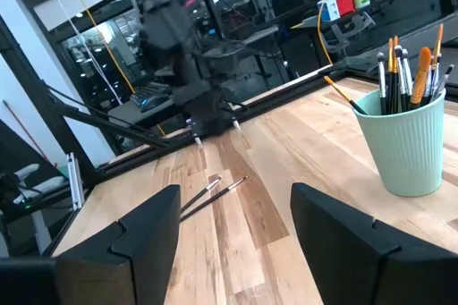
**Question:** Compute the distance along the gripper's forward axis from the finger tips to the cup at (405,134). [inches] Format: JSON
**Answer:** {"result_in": 6.6}

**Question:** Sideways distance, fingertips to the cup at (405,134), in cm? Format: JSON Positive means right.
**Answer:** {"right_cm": 17.1}

